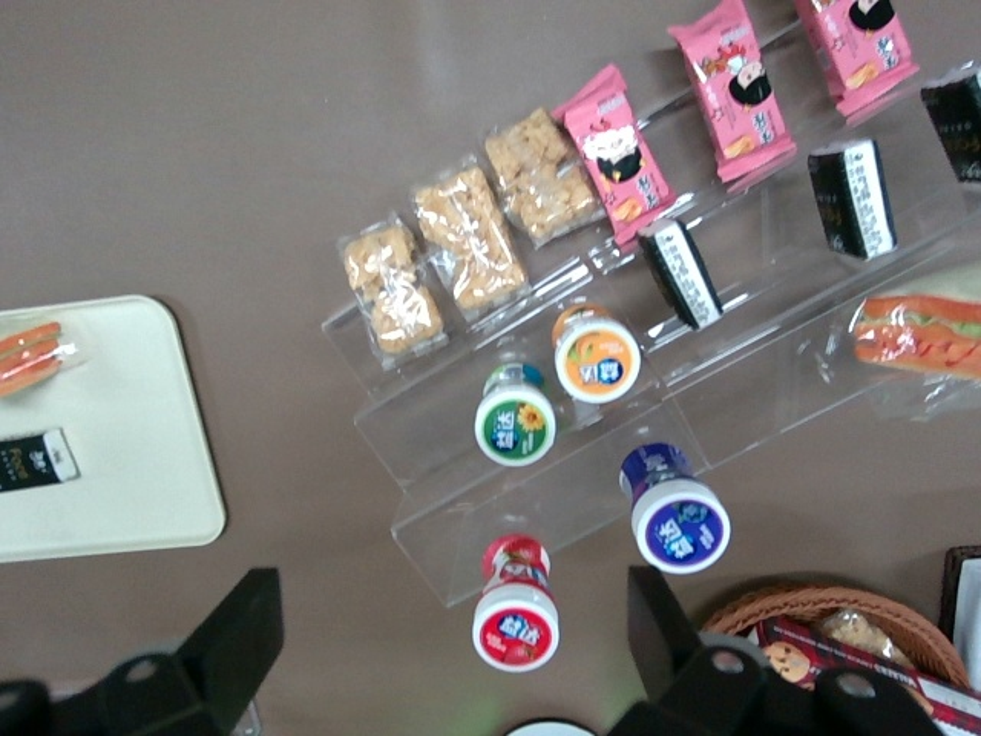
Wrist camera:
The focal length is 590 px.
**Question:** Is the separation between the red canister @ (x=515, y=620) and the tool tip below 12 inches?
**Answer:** Yes.

